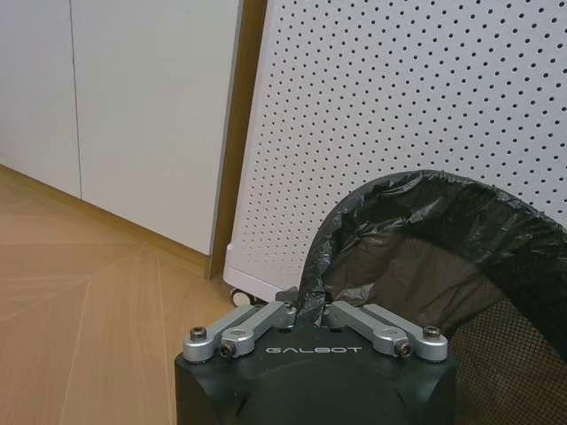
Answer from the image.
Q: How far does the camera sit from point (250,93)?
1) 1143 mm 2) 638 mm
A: 2)
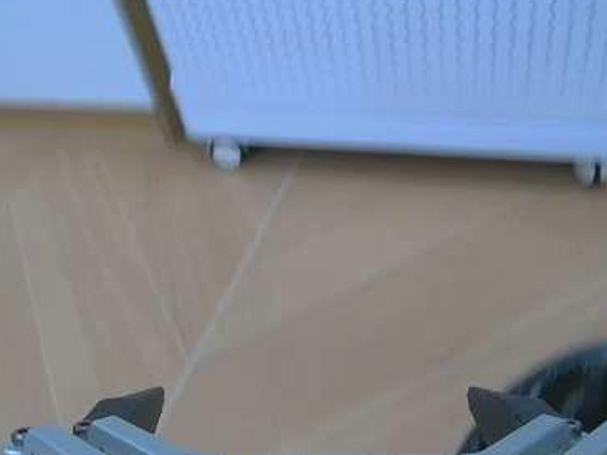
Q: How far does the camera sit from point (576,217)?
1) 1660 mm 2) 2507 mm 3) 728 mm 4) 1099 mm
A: 3)
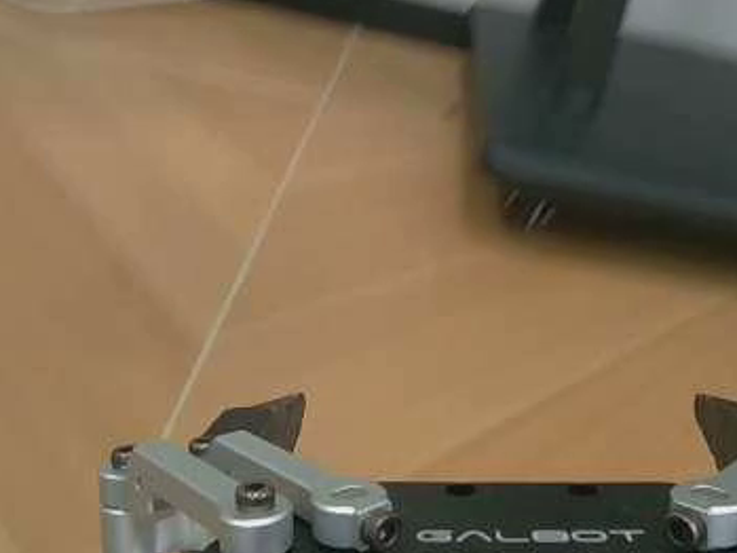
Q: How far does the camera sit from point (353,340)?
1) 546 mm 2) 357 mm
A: 1)
